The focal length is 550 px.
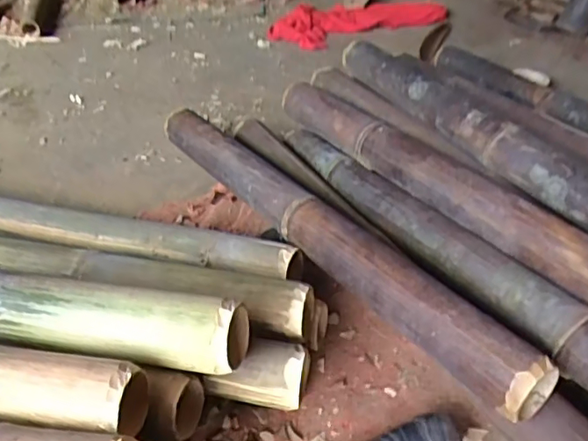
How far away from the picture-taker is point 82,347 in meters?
0.435

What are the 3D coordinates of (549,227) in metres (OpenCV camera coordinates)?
(0.242, 0.007, 0.518)

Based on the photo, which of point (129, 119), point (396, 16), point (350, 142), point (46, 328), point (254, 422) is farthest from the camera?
point (396, 16)

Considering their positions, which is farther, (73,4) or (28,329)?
(73,4)

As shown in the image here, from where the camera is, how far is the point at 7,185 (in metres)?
0.864

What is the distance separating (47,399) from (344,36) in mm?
1095

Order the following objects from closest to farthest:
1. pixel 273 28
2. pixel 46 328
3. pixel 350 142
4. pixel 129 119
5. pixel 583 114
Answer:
pixel 46 328, pixel 350 142, pixel 583 114, pixel 129 119, pixel 273 28

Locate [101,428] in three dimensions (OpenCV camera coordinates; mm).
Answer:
(-128, 138, 365)

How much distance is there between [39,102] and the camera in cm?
108.2

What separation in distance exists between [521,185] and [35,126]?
2.765 feet

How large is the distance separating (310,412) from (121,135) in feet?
2.172

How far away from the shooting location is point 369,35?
4.128ft

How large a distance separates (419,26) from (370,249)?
2.863ft

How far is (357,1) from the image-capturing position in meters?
1.468

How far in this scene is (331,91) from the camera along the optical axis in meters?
0.858

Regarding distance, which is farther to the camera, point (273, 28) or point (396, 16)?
point (273, 28)

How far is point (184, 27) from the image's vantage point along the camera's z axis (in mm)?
1444

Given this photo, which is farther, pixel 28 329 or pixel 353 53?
pixel 353 53

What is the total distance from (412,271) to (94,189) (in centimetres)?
55.4

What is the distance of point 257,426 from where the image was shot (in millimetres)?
521

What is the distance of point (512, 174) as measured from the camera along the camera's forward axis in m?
0.597

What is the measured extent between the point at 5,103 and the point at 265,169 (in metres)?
0.678

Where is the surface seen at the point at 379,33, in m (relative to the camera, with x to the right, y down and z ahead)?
(0.200, -0.435, 1.278)
